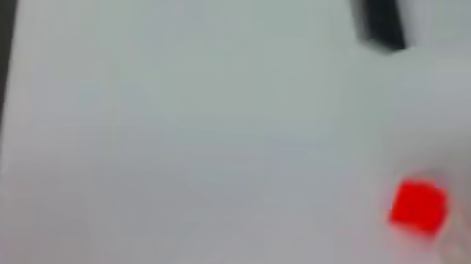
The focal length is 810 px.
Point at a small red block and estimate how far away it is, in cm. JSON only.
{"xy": [419, 210], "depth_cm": 28.0}
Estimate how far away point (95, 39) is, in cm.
32.2
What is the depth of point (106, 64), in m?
0.318
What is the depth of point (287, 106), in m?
0.306
